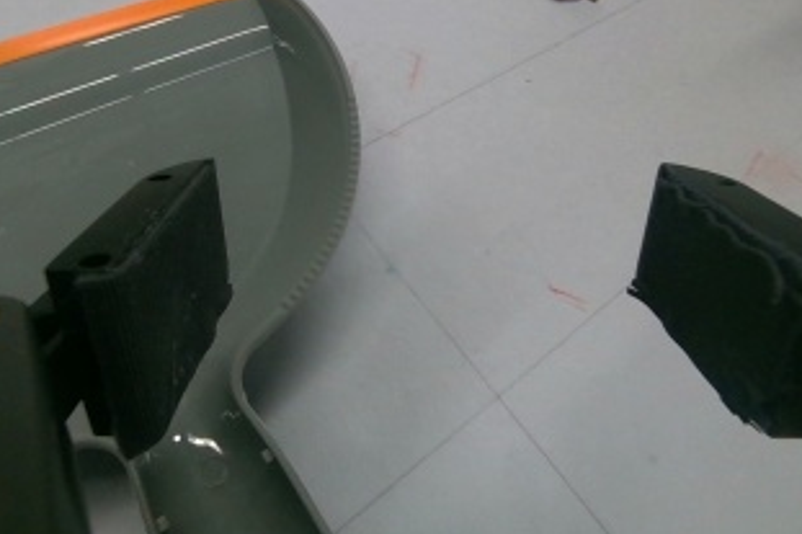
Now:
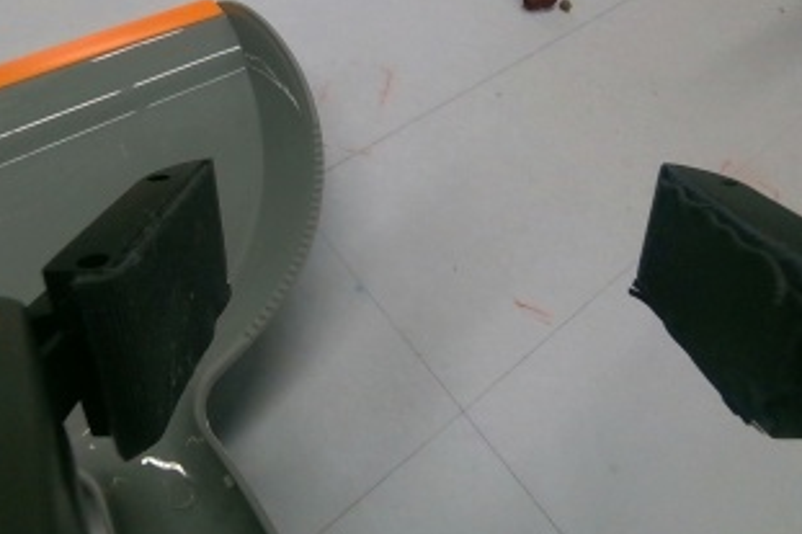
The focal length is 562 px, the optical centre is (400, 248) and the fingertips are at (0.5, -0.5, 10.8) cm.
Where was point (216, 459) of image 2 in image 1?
[254, 433]
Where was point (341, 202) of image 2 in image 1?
[371, 183]
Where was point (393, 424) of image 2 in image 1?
[428, 407]
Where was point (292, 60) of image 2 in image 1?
[327, 37]
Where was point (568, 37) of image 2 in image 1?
[596, 26]
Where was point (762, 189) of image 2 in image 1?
[784, 185]
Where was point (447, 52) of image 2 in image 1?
[476, 38]
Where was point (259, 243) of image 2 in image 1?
[288, 222]
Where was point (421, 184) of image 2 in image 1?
[452, 167]
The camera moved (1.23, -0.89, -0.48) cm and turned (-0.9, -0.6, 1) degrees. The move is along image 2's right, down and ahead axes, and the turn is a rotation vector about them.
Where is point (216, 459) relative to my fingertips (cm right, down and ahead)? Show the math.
Same point in image 1: (254, 433)
Lens distortion: small
Corrected for the turn = (254, 433) rotated by (0.9, 0.6, -1) degrees = (264, 425)
Disparity in x = 264 − 216 = 48 px
Pixels from centre = 264 − 400 = -136 px
Depth = (focal length × move right − pixels from centre × move ahead) / disparity = (562 × 1.23 − (-136) × (-0.48)) / 48 = (691.26 − 65.28) / 48 = 625.98 / 48 = 13.0 cm
Right of the camera = (x − centre x) × depth / focal length = (216 − 400) × 13.0 / 562 = -4.3 cm
Down from the camera = (y − centre y) × depth / focal length = (459 − 248) × 13.0 / 562 = 4.9 cm
Offset = (right, down, depth) − fingertips = (-4.3, 4.9, 13.0) − (0.5, -0.5, 10.8) = (-4.8, 5.4, 2.2) cm
Between the fingers? no
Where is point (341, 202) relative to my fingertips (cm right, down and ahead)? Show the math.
Same point in image 1: (371, 183)
Lens distortion: small
Corrected for the turn = (371, 183) rotated by (0.9, 0.6, -1) degrees = (376, 175)
Disparity in x = 376 − 341 = 35 px
Pixels from centre = 376 − 400 = -24 px
Depth = (focal length × move right − pixels from centre × move ahead) / disparity = (562 × 1.23 − (-24) × (-0.48)) / 35 = (691.26 − 11.52) / 35 = 679.74 / 35 = 19.4 cm
Right of the camera = (x − centre x) × depth / focal length = (341 − 400) × 19.4 / 562 = -2.0 cm
Down from the camera = (y − centre y) × depth / focal length = (202 − 248) × 19.4 / 562 = -1.6 cm
Offset = (right, down, depth) − fingertips = (-2.0, -1.6, 19.4) − (0.5, -0.5, 10.8) = (-2.5, -1.1, 8.6) cm
Between the fingers? no
